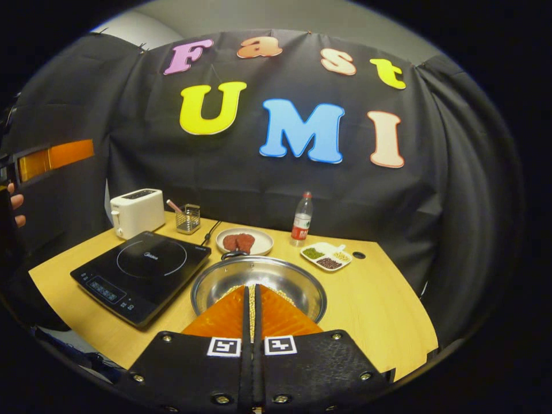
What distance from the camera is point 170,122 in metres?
0.680

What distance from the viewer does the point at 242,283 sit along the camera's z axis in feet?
1.337

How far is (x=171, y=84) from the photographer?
60.8 cm

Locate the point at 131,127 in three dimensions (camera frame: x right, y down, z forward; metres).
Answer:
(-0.692, -0.463, 0.620)

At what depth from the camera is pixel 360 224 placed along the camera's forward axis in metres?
0.768

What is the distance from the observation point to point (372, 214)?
749 mm

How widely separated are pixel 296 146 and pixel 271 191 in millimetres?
239

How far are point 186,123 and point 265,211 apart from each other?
0.593 meters

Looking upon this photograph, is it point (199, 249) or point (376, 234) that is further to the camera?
point (376, 234)

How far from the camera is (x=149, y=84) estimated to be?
22.23 inches

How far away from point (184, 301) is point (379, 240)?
2.717 feet

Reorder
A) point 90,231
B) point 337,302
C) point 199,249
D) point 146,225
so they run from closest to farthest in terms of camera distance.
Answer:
point 337,302 < point 199,249 < point 146,225 < point 90,231

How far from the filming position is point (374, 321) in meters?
0.317

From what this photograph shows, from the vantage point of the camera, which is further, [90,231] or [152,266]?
[90,231]

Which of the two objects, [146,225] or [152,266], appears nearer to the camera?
[152,266]

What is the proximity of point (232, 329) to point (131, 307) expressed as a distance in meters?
0.294

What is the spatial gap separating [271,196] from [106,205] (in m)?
0.891

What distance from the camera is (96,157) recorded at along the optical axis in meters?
0.564

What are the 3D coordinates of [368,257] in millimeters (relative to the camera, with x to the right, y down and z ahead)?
(369, 216, 635)

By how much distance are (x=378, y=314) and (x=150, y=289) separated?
1.760 feet

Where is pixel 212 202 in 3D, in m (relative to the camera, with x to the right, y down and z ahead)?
(-0.289, -0.026, 0.805)

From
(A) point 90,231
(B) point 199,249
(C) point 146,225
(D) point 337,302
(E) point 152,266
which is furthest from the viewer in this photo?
(A) point 90,231

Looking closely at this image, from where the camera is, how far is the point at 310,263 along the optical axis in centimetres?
57.7
